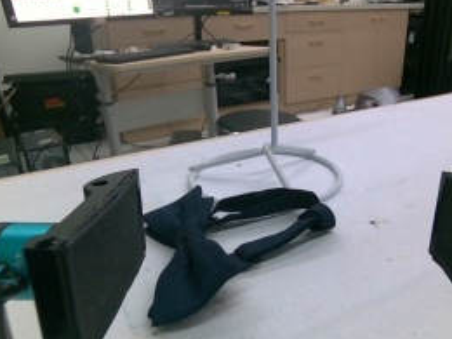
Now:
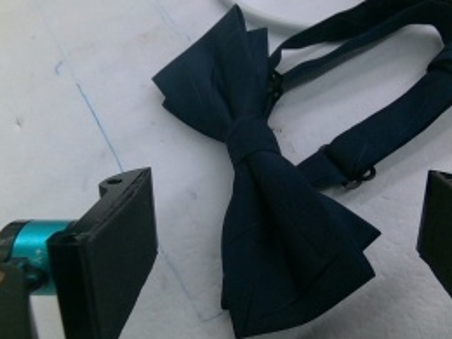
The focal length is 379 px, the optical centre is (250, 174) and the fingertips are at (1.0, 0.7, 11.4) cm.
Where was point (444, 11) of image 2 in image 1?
[306, 196]
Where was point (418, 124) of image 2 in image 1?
[286, 237]
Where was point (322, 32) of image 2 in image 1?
[241, 200]
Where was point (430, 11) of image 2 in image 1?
[300, 196]
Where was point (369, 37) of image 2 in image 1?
[269, 208]
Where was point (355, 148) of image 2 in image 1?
[250, 247]
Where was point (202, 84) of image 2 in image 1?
[170, 215]
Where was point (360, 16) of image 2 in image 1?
[263, 196]
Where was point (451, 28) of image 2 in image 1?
[311, 205]
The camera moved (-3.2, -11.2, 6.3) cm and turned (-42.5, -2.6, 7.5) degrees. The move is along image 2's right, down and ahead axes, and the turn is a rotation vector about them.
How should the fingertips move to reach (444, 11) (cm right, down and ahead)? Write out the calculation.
Same point in image 1: (306, 196)
Lens distortion: small
With the camera's turn undone = (306, 196) rotated by (42.5, 2.6, -7.5) degrees = (324, -149)
Disparity in y = -149 − 11 = -160 px
Pixels from centre = -149 − 174 = -323 px
Depth = (focal length × move down − pixels from centre × move ahead) / disparity = (379 × (-11.2) − (-323) × 6.3) / (-160) = (-4244.8 − (-2034.9)) / (-160) = -2209.9 / (-160) = 13.8 cm
Right of the camera = (x − centre x) × depth / focal length = (444 − 250) × 13.8 / 379 = 7.1 cm
Down from the camera = (y − centre y) × depth / focal length = (11 − 174) × 13.8 / 379 = -5.9 cm
Offset = (right, down, depth) − fingertips = (7.1, -5.9, 13.8) − (1.0, 0.7, 11.4) = (6.1, -6.6, 2.4) cm
Would the fingertips close on that exact spot? no
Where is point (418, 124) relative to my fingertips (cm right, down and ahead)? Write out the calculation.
Same point in image 1: (286, 237)
Lens distortion: small
With the camera's turn undone = (286, 237) rotated by (42.5, 2.6, -7.5) degrees = (300, -81)
Disparity in y = -81 − 124 = -205 px
Pixels from centre = -81 − 174 = -255 px
Depth = (focal length × move down − pixels from centre × move ahead) / disparity = (379 × (-11.2) − (-255) × 6.3) / (-205) = (-4244.8 − (-1606.5)) / (-205) = -2638.3 / (-205) = 12.9 cm
Right of the camera = (x − centre x) × depth / focal length = (418 − 250) × 12.9 / 379 = 5.7 cm
Down from the camera = (y − centre y) × depth / focal length = (124 − 174) × 12.9 / 379 = -1.7 cm
Offset = (right, down, depth) − fingertips = (5.7, -1.7, 12.9) − (1.0, 0.7, 11.4) = (4.7, -2.4, 1.5) cm
Would the fingertips close on that exact spot? no
